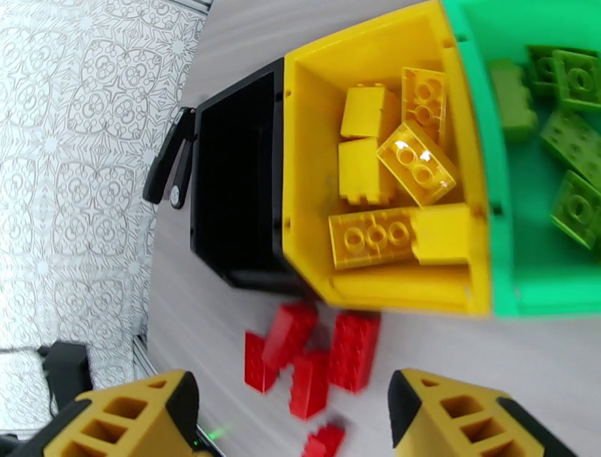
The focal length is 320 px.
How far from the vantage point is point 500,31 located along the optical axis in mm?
127

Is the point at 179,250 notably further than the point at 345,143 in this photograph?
Yes

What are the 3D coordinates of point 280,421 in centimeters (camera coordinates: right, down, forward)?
(-2.0, 21.2, 30.8)

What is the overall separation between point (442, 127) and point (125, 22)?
564 millimetres

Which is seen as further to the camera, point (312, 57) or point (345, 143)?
point (345, 143)

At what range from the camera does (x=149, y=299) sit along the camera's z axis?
1.762ft

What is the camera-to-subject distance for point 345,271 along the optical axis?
0.210 metres

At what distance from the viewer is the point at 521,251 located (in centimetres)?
16.0

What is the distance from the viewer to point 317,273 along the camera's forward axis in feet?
0.674

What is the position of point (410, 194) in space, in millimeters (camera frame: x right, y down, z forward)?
(71, -24, 191)

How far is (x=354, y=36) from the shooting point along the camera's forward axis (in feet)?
0.544

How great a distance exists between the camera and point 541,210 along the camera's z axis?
0.152 m

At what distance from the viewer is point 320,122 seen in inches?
8.33

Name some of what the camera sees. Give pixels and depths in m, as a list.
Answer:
- black bin (232, 203): 0.306 m
- green bin (499, 248): 0.112 m
- yellow bin (308, 173): 0.202 m

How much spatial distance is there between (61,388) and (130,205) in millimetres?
462

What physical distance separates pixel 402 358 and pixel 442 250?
0.331 ft

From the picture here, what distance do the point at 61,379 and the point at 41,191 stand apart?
0.421 meters
